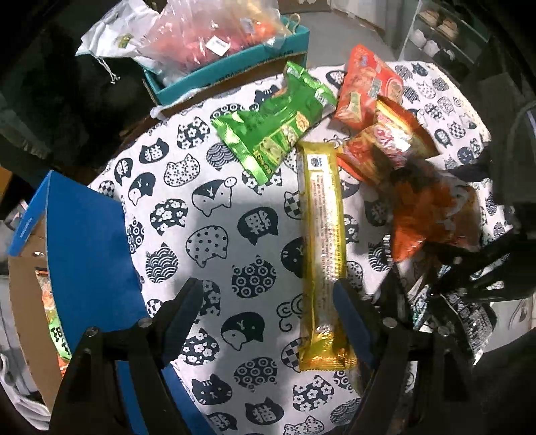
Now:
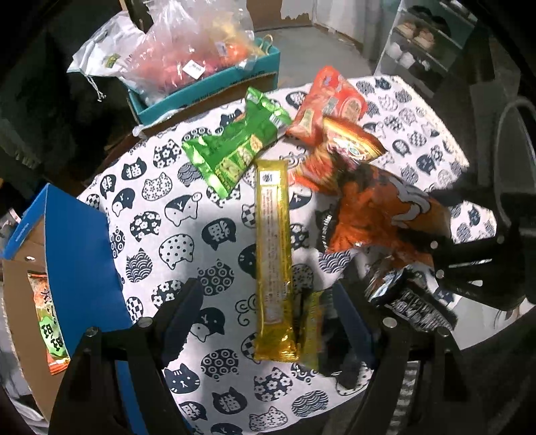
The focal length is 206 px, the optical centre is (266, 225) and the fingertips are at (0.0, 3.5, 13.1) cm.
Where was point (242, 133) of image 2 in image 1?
[286, 108]
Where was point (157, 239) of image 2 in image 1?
[183, 231]
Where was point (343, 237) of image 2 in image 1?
[406, 233]
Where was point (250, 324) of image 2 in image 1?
[293, 329]
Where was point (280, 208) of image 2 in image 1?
[333, 198]
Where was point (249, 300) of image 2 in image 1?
[293, 302]
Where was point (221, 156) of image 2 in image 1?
[261, 135]
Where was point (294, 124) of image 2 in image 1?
[341, 105]
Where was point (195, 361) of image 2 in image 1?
[227, 371]
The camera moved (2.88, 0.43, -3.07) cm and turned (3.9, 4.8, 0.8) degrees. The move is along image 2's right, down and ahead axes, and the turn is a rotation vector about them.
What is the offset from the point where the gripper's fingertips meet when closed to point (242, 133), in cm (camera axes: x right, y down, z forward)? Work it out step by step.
Same point in image 1: (286, 108)
Lens distortion: too large to triangulate
Estimated depth ≈ 20.5 cm
Right of the camera ≈ -2.7 cm
Down from the camera ≈ -10.0 cm
Offset = (right, down, depth) - fingertips = (-2.7, -10.0, 20.5) - (0.0, 3.5, 13.1) = (-2.7, -13.5, 7.4) cm
Between the fingers? no
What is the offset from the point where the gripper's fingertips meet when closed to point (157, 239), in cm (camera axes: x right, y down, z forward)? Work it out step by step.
Same point in image 1: (183, 231)
Lens distortion: too large to triangulate
Estimated depth ≈ 21.1 cm
Right of the camera ≈ -12.5 cm
Down from the camera ≈ 1.5 cm
Offset = (right, down, depth) - fingertips = (-12.5, 1.5, 21.1) - (0.0, 3.5, 13.1) = (-12.5, -2.0, 8.0) cm
Between the fingers? no
